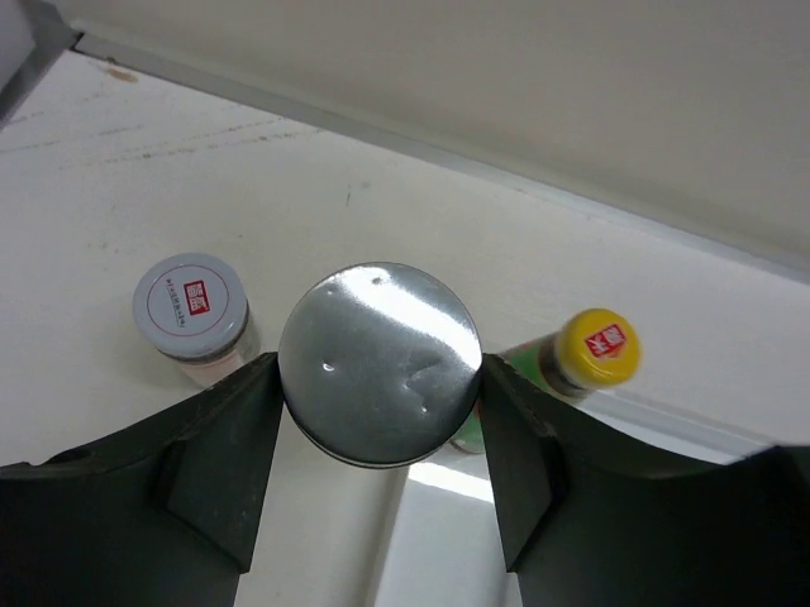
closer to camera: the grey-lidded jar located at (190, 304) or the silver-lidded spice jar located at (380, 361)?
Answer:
silver-lidded spice jar
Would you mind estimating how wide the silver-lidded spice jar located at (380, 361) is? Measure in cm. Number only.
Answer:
5.5
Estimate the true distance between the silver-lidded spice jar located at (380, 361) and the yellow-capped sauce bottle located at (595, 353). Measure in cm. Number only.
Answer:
10.8
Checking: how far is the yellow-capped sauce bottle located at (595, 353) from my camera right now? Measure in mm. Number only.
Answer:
199
